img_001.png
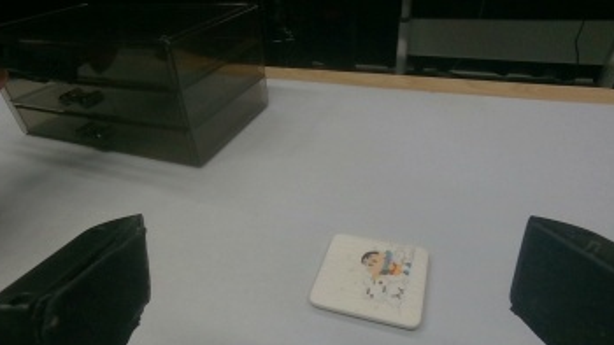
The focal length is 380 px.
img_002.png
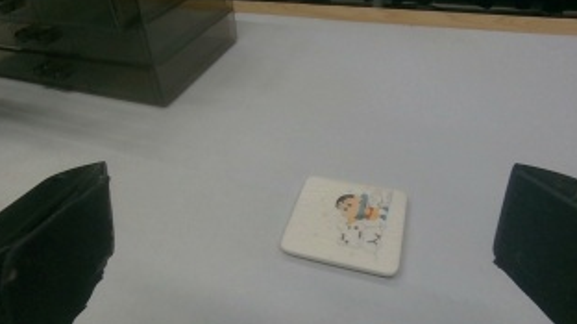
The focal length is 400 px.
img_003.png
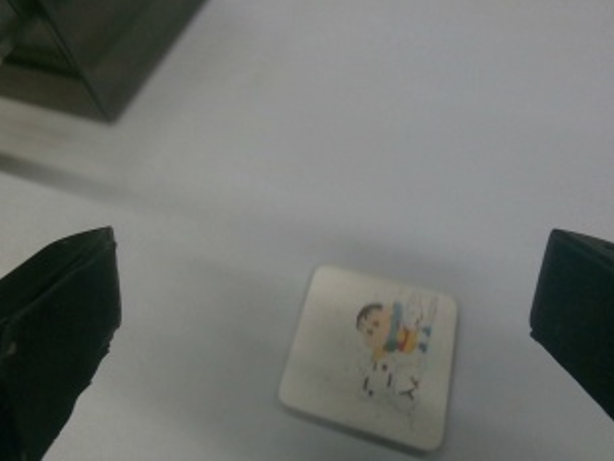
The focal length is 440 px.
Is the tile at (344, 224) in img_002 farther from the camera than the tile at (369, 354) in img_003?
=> yes
